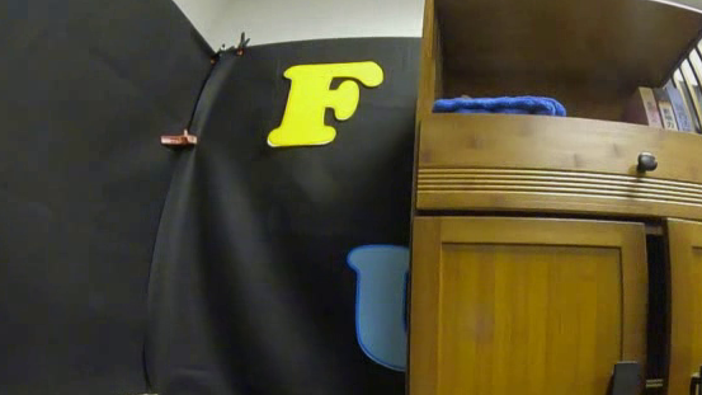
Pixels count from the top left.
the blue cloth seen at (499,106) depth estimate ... 22 in
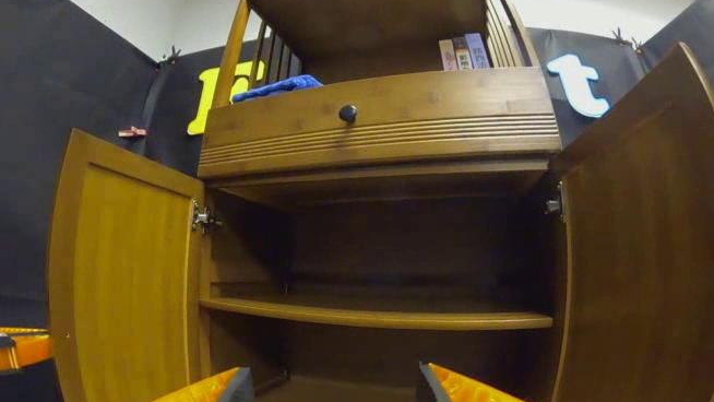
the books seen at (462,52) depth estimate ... 29 in
